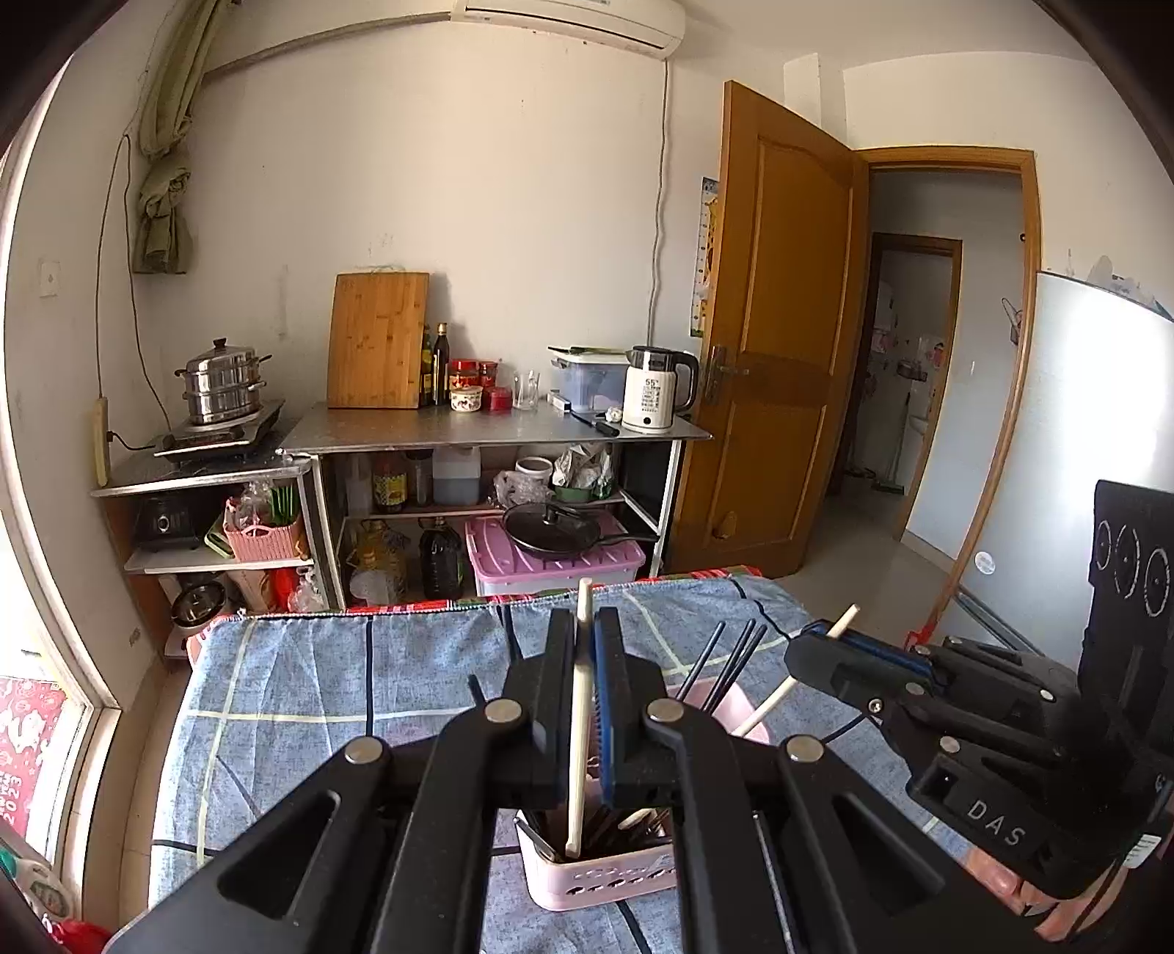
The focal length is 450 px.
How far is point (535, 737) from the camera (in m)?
0.076
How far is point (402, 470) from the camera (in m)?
1.378
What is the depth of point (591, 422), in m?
1.312
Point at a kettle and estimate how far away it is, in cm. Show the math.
Pixel: (650, 385)
Endpoints: (656, 431), (665, 348)
Span in pixels = sqrt((665 - 656)**2 + (431 - 348)**2) = 83 px
Actual span ~ 23.9 cm
Distance from the camera = focal length * actual span / span in pixels = 450 * 23.9 / 83 = 129.6 cm
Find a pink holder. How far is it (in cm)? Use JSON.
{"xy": [588, 882], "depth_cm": 20.8}
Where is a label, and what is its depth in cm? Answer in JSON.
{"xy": [389, 488], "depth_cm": 136.4}
